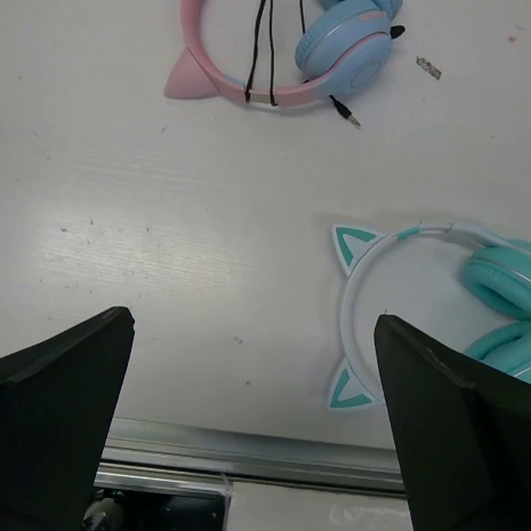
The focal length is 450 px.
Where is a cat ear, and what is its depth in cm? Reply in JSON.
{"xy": [190, 82], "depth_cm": 41.6}
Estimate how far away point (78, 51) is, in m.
0.423
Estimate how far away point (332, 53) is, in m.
0.380
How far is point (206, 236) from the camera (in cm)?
42.2
